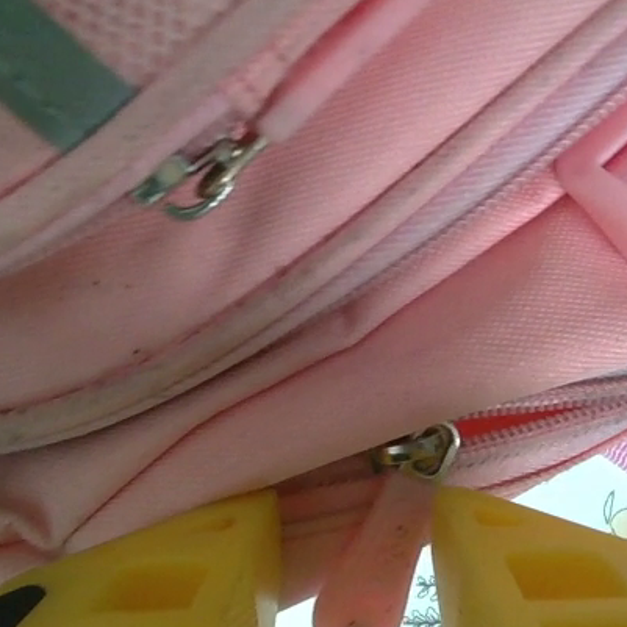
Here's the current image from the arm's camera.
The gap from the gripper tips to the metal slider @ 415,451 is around 0.5in.
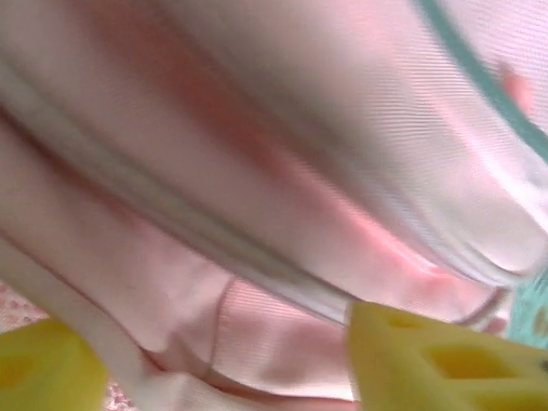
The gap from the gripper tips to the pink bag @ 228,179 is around 1.3in.
